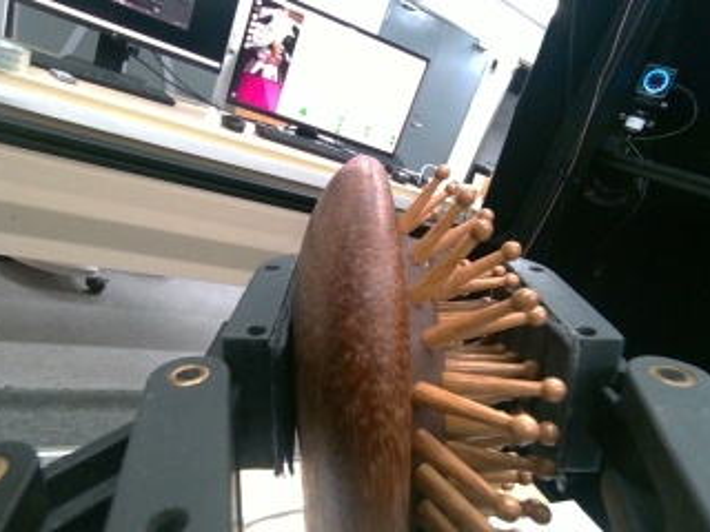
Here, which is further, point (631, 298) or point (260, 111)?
point (260, 111)

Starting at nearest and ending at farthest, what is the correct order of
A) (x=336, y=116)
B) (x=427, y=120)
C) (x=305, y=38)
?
1. (x=305, y=38)
2. (x=336, y=116)
3. (x=427, y=120)

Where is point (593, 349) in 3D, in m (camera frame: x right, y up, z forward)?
(0.039, -0.014, 0.080)

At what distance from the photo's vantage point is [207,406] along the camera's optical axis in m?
0.066

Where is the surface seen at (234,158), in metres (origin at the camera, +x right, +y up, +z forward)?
(-0.293, 0.261, 1.160)

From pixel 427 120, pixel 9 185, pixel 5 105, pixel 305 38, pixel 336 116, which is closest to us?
pixel 5 105

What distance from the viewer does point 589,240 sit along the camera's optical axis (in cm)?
135.7

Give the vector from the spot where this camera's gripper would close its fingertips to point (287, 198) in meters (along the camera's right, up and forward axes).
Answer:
(-0.150, 0.147, 0.885)

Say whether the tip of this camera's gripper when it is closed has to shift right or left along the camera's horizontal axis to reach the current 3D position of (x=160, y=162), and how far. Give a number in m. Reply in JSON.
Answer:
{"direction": "left", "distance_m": 0.358}

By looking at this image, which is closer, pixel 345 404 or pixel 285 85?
pixel 345 404

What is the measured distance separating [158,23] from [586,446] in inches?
62.19

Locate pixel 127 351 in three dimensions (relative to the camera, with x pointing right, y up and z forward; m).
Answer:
(-0.694, -0.260, 1.452)

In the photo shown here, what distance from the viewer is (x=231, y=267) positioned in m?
1.370

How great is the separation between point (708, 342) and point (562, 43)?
2.579 feet

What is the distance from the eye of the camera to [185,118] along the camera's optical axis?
1206mm

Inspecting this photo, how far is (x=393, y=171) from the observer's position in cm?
161.3

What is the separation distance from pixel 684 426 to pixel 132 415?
1.387 metres

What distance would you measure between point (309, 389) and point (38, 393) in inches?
55.08

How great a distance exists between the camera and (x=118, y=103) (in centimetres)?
109.1

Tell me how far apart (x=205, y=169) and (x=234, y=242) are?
0.448m

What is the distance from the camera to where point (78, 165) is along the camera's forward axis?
1.087 meters

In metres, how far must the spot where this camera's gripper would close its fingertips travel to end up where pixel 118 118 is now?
1.103

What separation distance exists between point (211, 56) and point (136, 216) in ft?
1.897

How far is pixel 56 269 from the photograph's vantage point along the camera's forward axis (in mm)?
1612

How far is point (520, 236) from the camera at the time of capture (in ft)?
4.351

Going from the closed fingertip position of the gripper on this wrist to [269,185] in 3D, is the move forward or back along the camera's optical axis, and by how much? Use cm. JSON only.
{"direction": "forward", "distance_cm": 86.8}

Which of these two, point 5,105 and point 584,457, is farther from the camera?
point 5,105
